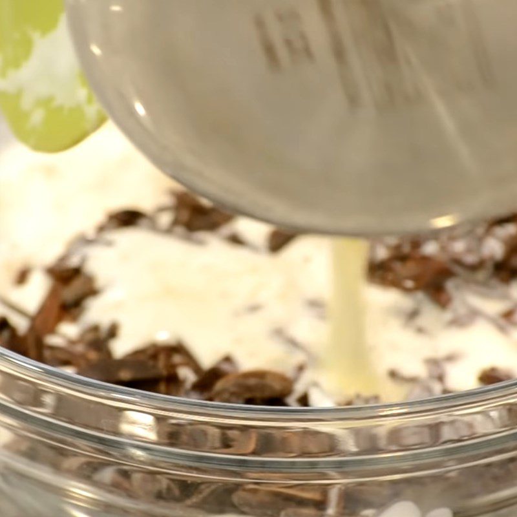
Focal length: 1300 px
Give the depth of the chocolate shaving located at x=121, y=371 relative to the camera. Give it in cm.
approx. 33.6 cm
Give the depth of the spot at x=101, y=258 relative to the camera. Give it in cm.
approx. 39.6 cm
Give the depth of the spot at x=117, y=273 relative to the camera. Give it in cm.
approx. 39.1 cm
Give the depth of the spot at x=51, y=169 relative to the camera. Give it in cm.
approx. 40.6 cm
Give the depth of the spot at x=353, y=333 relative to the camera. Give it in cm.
approx. 34.8 cm
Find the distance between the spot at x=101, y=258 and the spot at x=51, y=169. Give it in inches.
approx. 1.3 in
